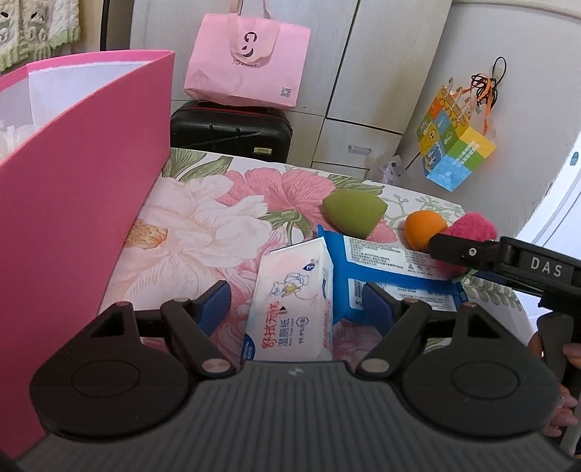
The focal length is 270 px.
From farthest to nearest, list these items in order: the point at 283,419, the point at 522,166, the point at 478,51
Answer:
the point at 478,51 → the point at 522,166 → the point at 283,419

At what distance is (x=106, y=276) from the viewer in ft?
0.440

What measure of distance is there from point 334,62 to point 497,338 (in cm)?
90.1

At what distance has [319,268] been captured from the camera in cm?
14.6

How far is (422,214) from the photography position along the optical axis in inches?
8.99

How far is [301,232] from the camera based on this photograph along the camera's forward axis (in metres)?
0.218

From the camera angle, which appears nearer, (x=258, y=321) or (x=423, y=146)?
(x=258, y=321)

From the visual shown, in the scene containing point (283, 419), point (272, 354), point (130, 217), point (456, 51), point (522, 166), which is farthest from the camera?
point (456, 51)

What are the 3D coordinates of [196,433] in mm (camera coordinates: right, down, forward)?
(-18, 38, 36)

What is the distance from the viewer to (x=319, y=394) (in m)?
0.049

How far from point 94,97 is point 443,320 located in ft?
0.569

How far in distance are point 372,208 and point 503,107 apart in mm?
641

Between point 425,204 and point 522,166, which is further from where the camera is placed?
point 522,166

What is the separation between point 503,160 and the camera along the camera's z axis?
0.513m

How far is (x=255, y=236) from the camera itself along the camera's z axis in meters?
0.203

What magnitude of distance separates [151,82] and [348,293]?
195 millimetres

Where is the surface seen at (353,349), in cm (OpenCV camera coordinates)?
(3.7, 7.7, 15.2)

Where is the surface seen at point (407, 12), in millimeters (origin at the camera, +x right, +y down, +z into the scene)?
(382, -713, 637)

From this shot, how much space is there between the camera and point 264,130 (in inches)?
26.87

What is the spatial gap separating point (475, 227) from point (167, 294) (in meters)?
0.218

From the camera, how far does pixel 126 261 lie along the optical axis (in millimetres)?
156

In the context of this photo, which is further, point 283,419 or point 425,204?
point 425,204

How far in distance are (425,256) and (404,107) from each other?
897 mm
